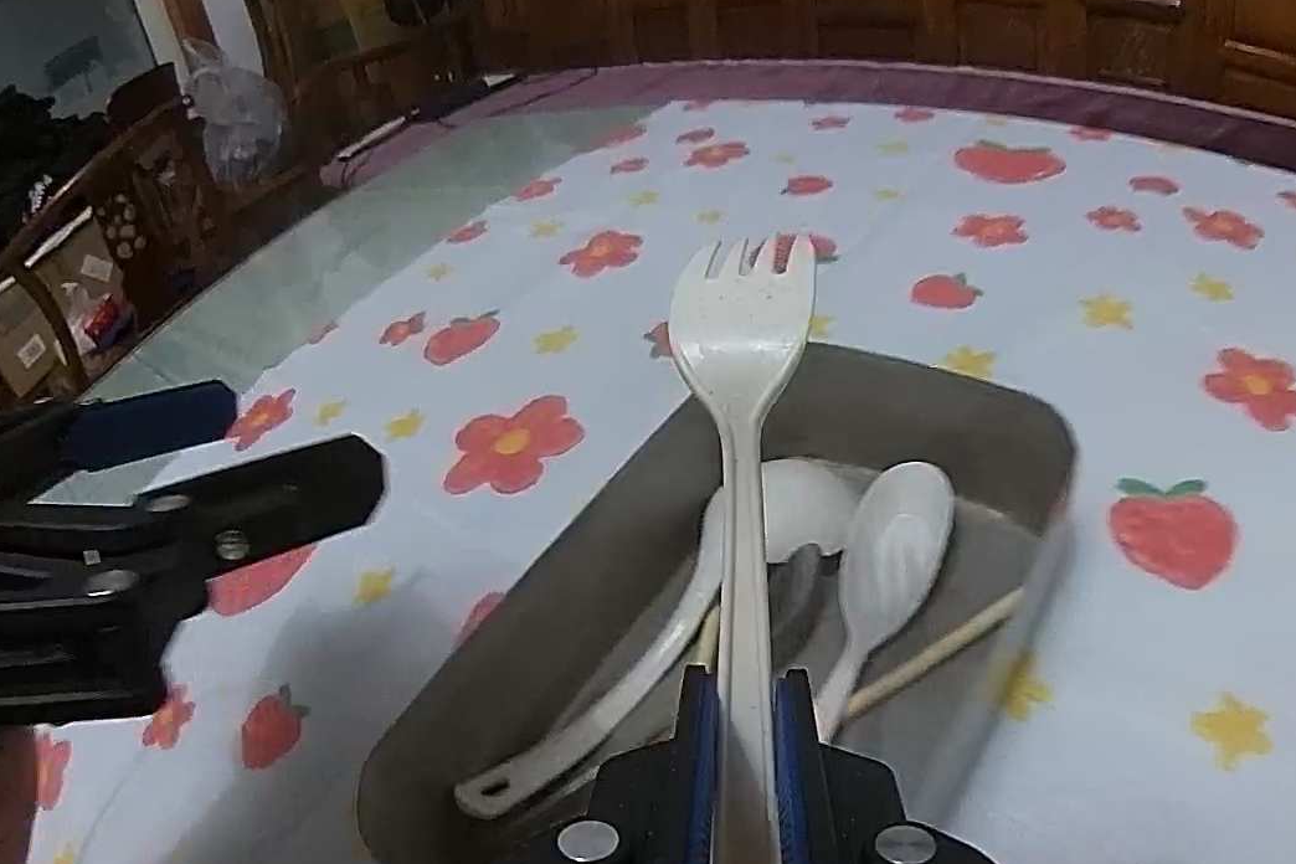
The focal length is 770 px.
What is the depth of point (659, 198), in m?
0.521
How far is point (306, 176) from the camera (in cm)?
149.0
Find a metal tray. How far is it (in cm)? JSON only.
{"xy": [594, 601], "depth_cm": 23.3}
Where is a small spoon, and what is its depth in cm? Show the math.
Location: (904, 523)
Endpoints: (839, 594), (915, 612)
Apparent size = √((915 - 839)² + (612 - 594)²) = 78 px
True size ≈ 2.5 cm
Distance = focal length · true size / apparent size = 770 · 2.5 / 78 = 24.7 cm
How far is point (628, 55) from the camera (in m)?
1.427
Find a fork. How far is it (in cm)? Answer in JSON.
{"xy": [738, 327], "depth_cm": 16.8}
